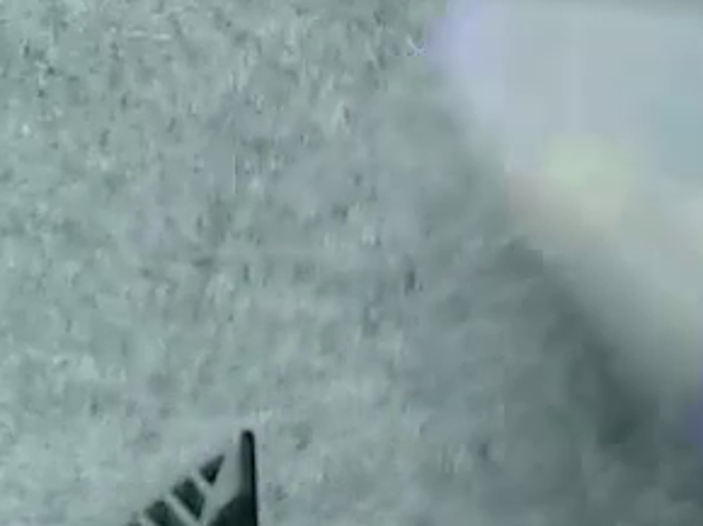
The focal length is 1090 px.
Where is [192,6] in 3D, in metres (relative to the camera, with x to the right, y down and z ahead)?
(-0.038, -0.061, 0.261)

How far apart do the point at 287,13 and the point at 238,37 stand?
0.51 inches

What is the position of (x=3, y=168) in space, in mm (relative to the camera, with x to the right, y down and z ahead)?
(-81, -22, 255)

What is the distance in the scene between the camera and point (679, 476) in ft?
0.830

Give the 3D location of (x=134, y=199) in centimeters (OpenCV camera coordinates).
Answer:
(-5.1, -1.5, 25.5)

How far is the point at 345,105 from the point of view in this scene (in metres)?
0.259

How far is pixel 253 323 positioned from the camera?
0.831 feet

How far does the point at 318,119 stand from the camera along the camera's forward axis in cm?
25.9

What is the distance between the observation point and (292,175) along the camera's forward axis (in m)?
0.257

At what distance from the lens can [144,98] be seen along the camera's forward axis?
0.258 metres

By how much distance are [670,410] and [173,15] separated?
0.149 metres

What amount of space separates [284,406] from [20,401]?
0.060 metres

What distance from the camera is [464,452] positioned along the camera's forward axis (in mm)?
252

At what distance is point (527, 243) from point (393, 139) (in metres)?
0.040

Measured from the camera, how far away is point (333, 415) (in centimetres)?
25.2

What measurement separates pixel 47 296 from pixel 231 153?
0.177 feet

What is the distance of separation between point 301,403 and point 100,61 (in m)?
0.093

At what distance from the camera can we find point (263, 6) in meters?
0.261
